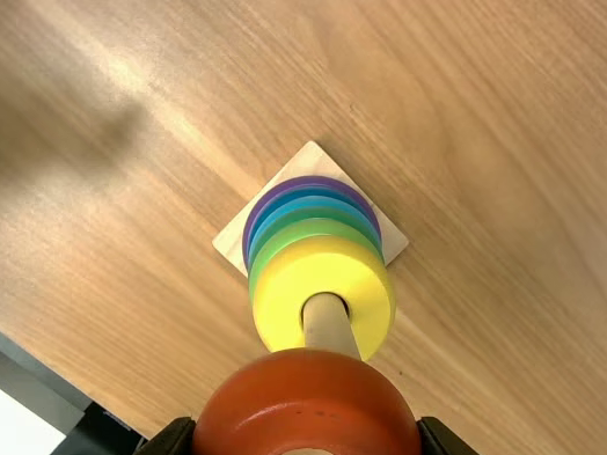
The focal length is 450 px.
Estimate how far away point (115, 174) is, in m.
0.268
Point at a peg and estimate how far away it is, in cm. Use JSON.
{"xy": [328, 325], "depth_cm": 12.9}
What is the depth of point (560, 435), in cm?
33.1
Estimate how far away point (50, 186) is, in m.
0.268
